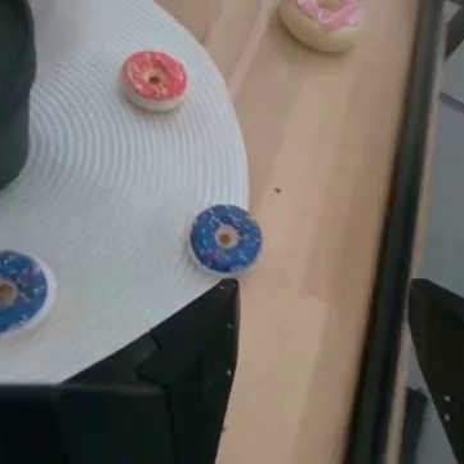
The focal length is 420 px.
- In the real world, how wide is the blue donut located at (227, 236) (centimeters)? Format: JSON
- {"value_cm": 4.7}
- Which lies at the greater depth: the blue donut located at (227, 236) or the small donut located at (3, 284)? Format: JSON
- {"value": "blue donut"}
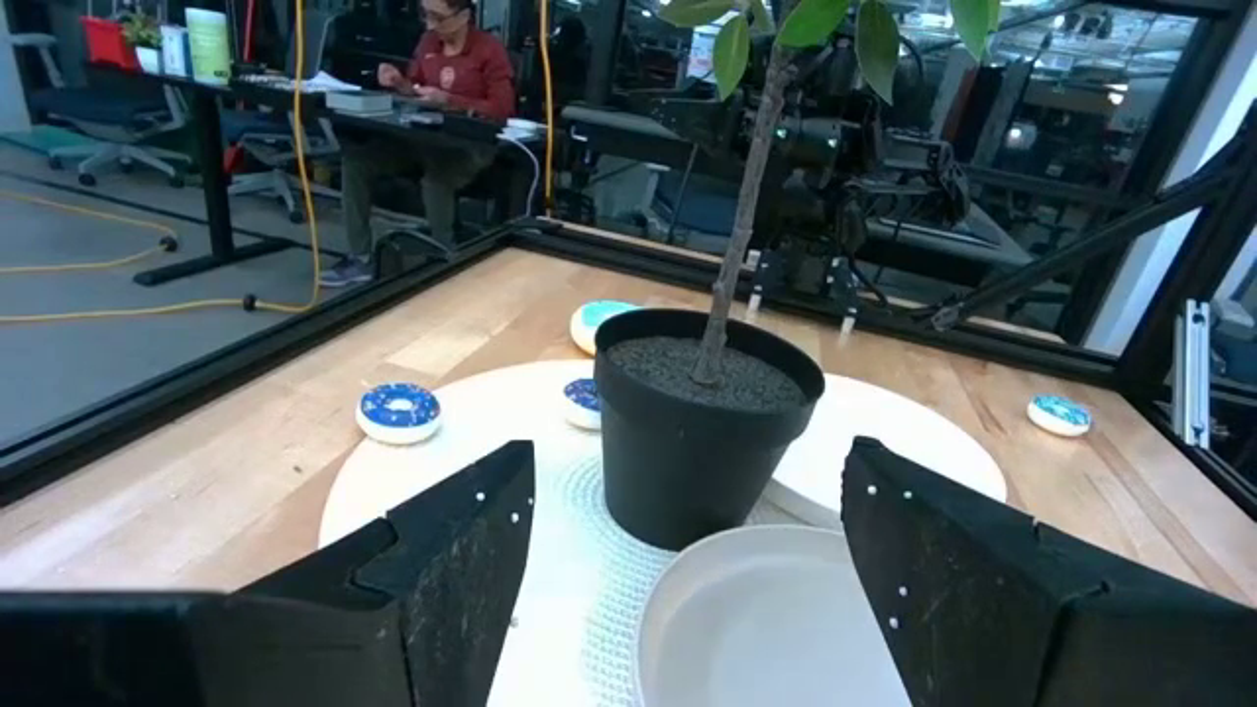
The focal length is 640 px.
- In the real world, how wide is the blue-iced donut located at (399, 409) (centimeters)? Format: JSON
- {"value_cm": 4.7}
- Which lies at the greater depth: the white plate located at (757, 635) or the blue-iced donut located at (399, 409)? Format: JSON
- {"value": "blue-iced donut"}
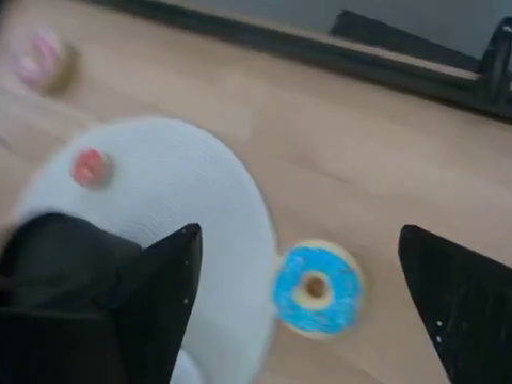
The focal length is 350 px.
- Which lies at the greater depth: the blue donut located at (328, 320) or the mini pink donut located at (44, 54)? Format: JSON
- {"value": "mini pink donut"}
